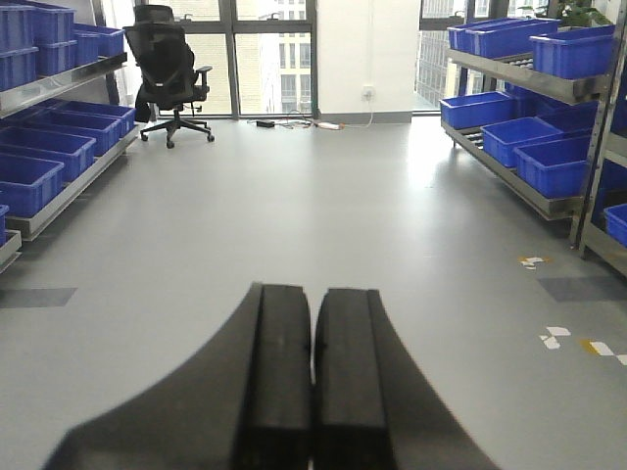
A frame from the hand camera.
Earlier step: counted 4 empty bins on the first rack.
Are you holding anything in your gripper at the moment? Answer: No, the gripper's dark fingers are close together with nothing visible between them.
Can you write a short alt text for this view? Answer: A bright room with an open grey floor, racks of blue bins on both sides and a black office chair near the windows.
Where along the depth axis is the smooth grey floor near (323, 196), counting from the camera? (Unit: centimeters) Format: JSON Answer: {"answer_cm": 286}
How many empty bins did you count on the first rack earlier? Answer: I counted 4 empty bins on the first rack.
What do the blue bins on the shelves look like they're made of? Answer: Plastic
